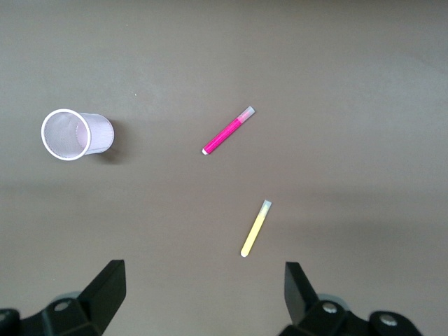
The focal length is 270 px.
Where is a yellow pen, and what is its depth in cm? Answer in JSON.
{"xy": [255, 229], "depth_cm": 57.8}
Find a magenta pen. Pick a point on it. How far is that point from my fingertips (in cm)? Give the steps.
Where the fingertips would meet: at (207, 267), depth ≈ 16.4 cm
Magenta pen: at (229, 130), depth ≈ 55.0 cm
Ahead = object depth - fingertip depth = 55.0 - 16.4 = 38.6 cm
Right of the fingertips ≈ 1.8 cm
Down from the fingertips ≈ -13.8 cm
Distance = sqrt(ahead^2 + right^2 + down^2) = sqrt(38.6^2 + 1.8^2 + (-13.8)^2) = 41.0 cm
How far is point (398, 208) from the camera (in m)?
0.56
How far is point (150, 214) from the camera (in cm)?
59.3
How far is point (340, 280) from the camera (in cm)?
58.9
